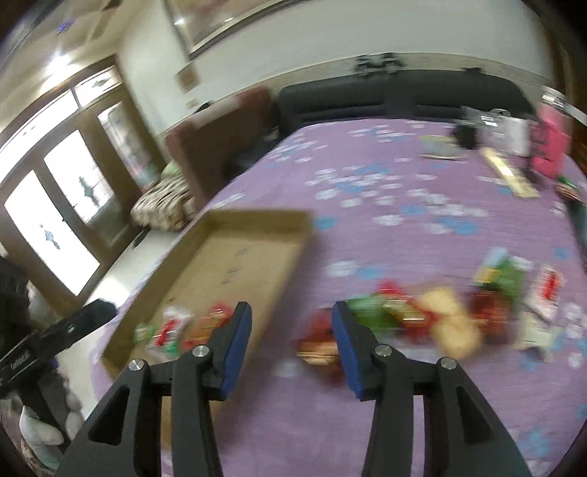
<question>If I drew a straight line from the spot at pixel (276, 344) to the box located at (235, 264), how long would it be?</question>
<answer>Approximately 5.2 inches</answer>
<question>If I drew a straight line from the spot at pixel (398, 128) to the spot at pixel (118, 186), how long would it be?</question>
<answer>Approximately 125.8 inches</answer>
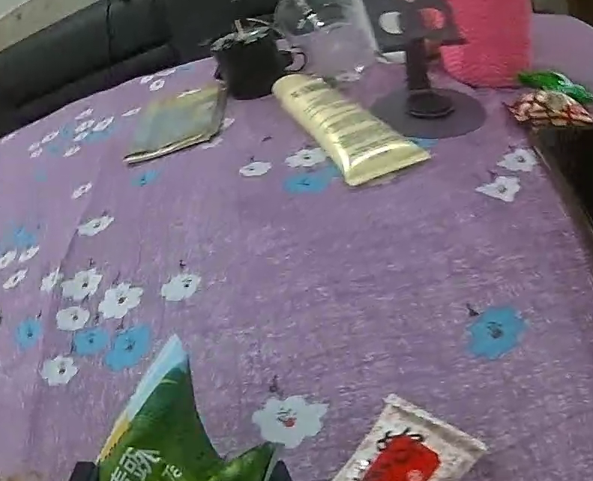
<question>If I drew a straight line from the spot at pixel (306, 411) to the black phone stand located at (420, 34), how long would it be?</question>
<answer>Approximately 9.6 inches</answer>
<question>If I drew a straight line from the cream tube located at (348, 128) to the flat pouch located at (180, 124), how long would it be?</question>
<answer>Approximately 6.6 inches</answer>
